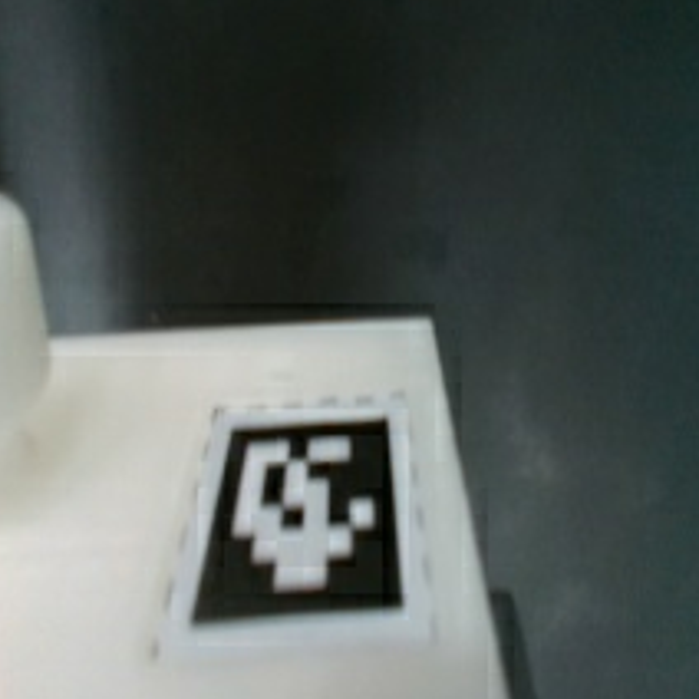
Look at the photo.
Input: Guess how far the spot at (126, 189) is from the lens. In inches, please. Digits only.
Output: 5.2
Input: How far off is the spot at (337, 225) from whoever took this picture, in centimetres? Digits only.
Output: 13.3
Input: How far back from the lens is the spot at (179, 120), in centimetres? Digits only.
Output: 12.8
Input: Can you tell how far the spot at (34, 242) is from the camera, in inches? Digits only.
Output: 5.3
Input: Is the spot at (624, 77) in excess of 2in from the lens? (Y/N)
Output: Y
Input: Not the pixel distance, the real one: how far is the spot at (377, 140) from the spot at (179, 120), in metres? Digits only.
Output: 0.048
